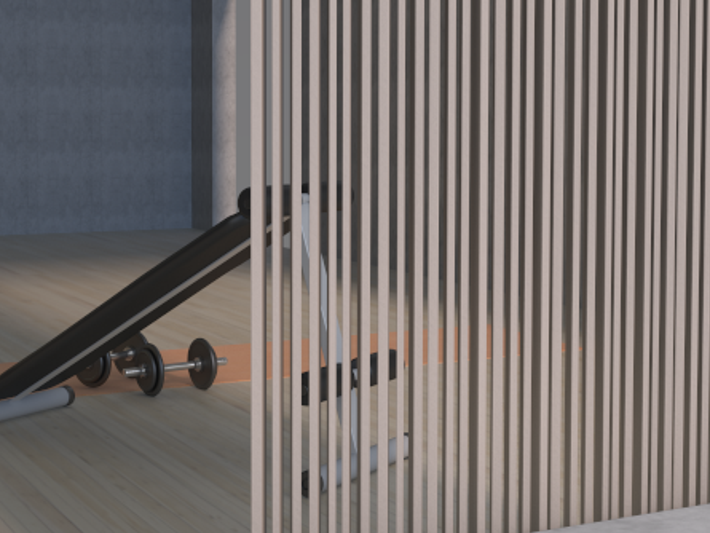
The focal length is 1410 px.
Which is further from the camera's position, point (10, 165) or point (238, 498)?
point (10, 165)

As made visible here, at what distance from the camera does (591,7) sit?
229 cm

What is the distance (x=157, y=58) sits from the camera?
36.4 ft

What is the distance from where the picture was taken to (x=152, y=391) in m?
4.67

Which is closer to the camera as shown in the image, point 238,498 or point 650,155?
point 650,155

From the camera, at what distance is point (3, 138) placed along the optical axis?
34.8 ft

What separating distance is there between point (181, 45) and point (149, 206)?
4.28 feet

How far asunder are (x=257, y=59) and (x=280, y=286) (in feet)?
1.09

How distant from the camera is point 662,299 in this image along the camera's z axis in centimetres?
243

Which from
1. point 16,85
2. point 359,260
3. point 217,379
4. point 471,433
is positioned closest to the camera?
point 359,260

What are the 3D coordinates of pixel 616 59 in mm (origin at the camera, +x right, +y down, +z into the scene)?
(433, -342, 2320)

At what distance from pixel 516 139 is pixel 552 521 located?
632 millimetres

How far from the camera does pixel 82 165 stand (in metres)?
10.9

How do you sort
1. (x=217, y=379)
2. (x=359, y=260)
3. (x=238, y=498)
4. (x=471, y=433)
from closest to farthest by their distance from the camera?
(x=359, y=260) → (x=471, y=433) → (x=238, y=498) → (x=217, y=379)

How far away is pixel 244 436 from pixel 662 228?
1973 millimetres

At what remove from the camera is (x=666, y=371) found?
7.97ft

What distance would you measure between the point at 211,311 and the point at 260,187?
4640 mm

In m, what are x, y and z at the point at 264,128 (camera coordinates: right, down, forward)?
(-0.13, -0.20, 2.07)

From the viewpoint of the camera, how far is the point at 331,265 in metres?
2.11

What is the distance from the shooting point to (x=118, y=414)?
174 inches

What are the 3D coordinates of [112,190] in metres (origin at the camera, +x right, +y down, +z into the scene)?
(-1.89, -0.59, 11.04)

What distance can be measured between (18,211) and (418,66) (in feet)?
29.4

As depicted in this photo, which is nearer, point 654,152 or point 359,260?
point 359,260
